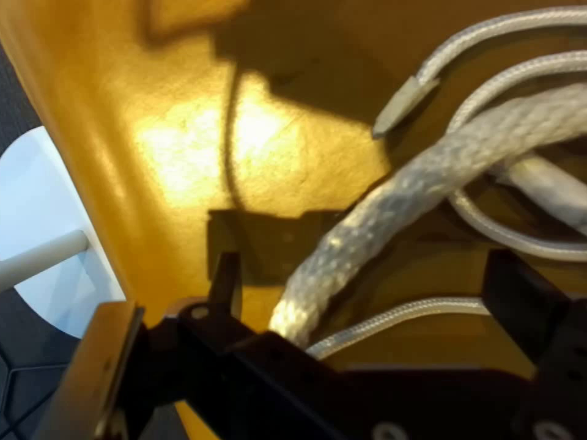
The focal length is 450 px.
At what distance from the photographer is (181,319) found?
11.3 cm

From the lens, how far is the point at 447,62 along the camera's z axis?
0.155 m

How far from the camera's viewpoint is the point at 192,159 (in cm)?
19.3

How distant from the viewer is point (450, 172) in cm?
15.5

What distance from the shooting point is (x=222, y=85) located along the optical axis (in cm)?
18.1

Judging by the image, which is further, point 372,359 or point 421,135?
point 372,359

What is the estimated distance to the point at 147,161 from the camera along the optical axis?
19.9cm

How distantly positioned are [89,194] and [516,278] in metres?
0.180

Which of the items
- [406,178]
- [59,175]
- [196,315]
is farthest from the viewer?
[59,175]

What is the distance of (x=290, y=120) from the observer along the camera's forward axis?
177 mm

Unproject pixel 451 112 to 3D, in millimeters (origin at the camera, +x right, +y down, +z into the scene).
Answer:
(56, -38, 161)

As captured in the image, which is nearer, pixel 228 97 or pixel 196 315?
pixel 196 315

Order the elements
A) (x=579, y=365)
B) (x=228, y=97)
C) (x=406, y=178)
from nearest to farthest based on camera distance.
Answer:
(x=579, y=365)
(x=406, y=178)
(x=228, y=97)

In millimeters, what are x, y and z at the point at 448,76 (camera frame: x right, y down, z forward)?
(54, -50, 158)

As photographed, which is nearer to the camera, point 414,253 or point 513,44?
point 513,44

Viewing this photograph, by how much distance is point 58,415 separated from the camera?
78 millimetres

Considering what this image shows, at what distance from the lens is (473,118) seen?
0.157 m

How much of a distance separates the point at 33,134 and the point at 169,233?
1.091 m

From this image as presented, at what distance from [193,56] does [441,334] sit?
15.2cm

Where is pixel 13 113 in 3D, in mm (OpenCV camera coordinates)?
(-717, -271, 1132)

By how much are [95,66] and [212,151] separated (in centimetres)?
6.4

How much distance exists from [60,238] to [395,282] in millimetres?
1104

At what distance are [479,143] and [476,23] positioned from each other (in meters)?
0.040
